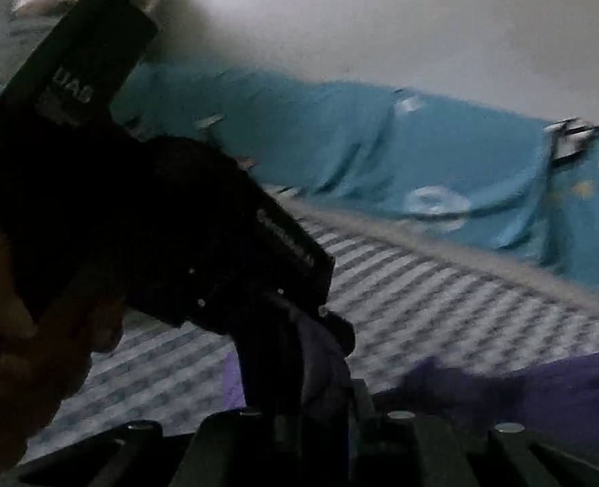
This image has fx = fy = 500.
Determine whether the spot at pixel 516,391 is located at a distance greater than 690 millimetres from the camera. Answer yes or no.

no

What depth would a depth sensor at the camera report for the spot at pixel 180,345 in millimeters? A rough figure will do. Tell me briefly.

400 millimetres, roughly.

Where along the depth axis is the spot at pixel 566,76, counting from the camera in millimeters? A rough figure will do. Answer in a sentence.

That's 547 millimetres.

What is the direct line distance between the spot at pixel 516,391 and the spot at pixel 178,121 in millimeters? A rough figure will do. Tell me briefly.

Somewhere around 713 millimetres.

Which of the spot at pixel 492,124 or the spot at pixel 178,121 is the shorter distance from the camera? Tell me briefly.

The spot at pixel 492,124, it seems.

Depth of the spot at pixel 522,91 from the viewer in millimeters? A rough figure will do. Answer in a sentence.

Its depth is about 589 millimetres.

